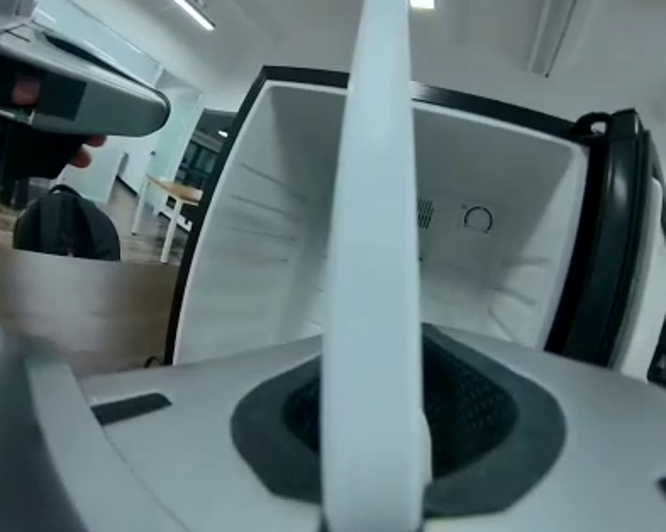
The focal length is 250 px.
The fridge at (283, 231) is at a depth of 43 cm.
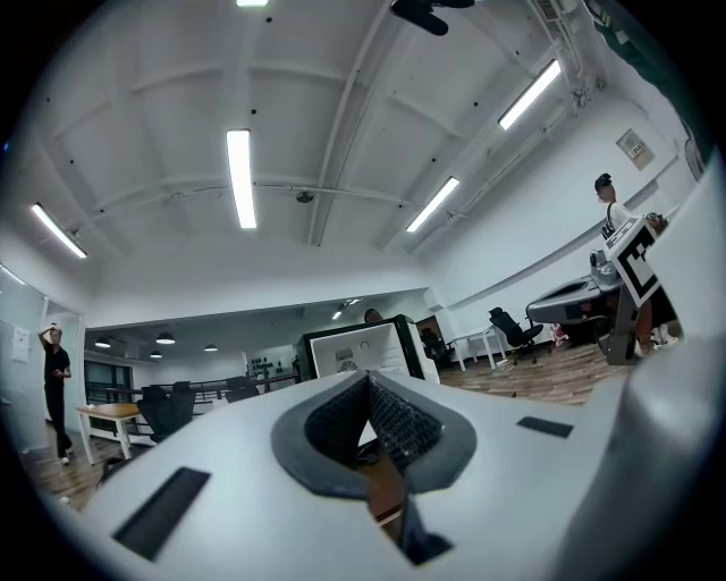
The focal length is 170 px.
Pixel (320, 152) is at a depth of 183 cm.
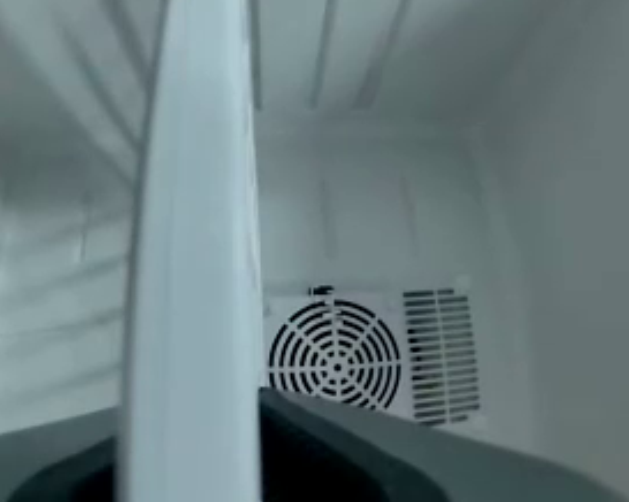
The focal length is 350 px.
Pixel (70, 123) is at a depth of 18 cm.
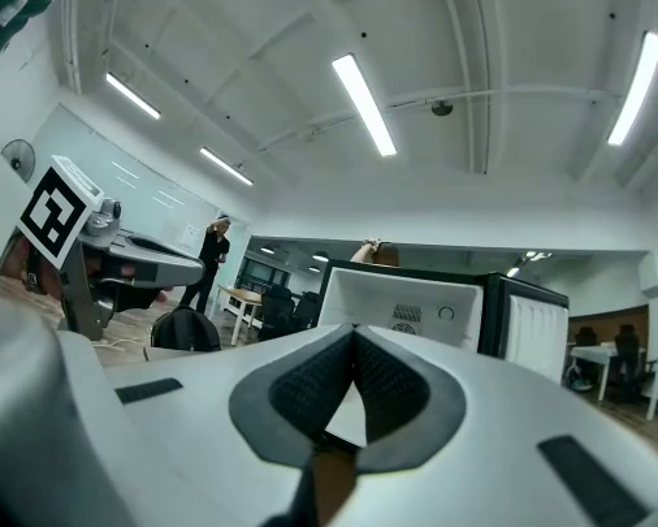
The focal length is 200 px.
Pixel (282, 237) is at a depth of 437 cm.
